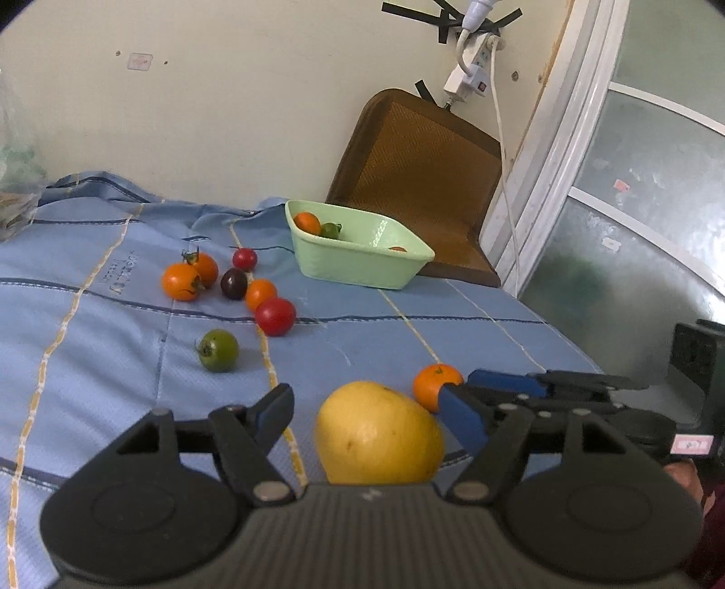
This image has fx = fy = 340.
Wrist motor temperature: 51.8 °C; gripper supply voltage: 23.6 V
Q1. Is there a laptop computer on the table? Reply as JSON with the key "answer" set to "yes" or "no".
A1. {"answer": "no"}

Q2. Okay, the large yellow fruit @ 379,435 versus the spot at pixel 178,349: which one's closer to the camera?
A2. large yellow fruit @ 379,435

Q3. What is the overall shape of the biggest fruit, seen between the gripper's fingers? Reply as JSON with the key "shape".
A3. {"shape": "round"}

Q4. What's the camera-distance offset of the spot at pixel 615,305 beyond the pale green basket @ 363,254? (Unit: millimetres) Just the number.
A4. 165

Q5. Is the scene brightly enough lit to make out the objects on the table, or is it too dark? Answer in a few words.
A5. Bright enough to see them

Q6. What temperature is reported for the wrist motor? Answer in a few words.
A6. 51.8 °C

